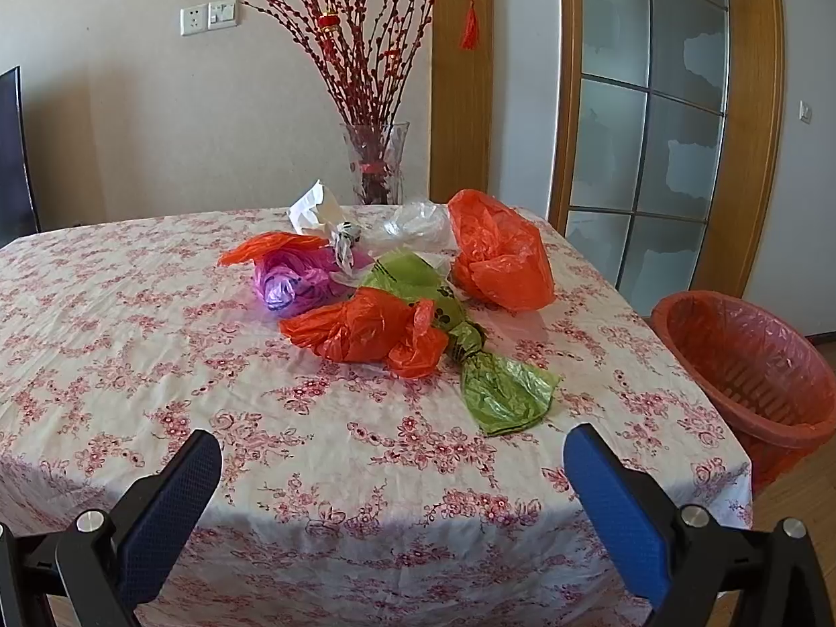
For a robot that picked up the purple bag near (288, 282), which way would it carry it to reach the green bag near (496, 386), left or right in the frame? right
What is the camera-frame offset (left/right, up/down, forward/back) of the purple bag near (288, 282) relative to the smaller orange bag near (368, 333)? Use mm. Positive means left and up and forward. 73, 40, 53
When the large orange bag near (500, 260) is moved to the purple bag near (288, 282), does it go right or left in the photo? left
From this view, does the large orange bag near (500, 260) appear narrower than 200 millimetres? yes
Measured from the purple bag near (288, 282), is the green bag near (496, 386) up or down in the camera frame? down
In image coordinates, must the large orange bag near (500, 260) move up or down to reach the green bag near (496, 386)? down
